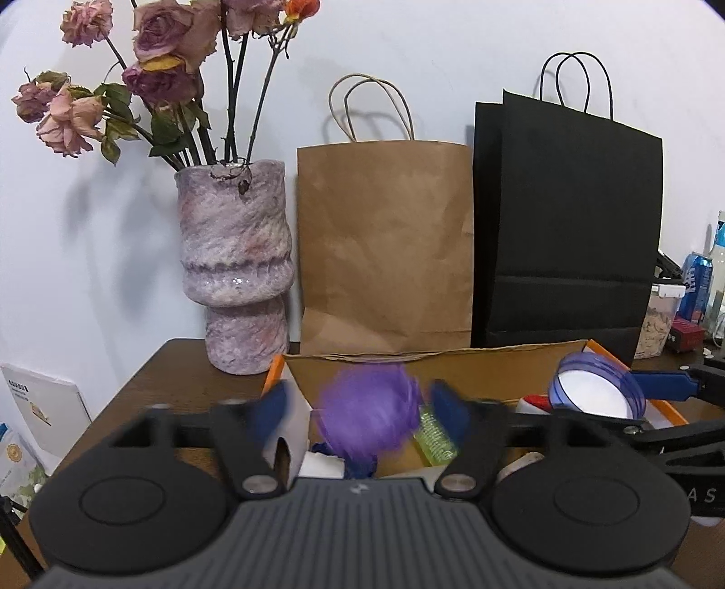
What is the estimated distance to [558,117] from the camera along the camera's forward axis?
10.96 inches

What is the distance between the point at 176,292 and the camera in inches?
18.13

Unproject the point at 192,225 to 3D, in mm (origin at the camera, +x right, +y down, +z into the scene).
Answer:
(-168, -76, 303)

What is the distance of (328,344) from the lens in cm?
40.0

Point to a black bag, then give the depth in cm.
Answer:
(566,227), 31.4 cm

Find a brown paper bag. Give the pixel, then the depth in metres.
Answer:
[385,244], 0.366 metres

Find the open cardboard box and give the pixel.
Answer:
(411,367)

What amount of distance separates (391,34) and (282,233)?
0.971 ft

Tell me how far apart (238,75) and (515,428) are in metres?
0.317

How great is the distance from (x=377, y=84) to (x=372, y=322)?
11.67 inches

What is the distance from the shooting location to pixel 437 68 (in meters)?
0.349

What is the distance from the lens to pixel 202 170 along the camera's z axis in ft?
0.910

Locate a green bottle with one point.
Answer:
(433, 435)

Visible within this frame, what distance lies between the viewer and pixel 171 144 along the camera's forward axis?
28.0cm

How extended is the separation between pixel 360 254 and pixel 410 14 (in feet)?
1.093

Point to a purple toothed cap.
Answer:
(369, 415)

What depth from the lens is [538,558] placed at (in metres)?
0.036

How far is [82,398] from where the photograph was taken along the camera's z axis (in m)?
0.551

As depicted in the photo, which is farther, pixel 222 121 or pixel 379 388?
pixel 222 121

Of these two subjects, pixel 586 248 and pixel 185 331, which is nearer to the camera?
pixel 586 248

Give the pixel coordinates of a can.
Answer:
[696, 281]

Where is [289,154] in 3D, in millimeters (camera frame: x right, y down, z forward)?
(-90, -187, 393)

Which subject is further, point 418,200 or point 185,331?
point 185,331
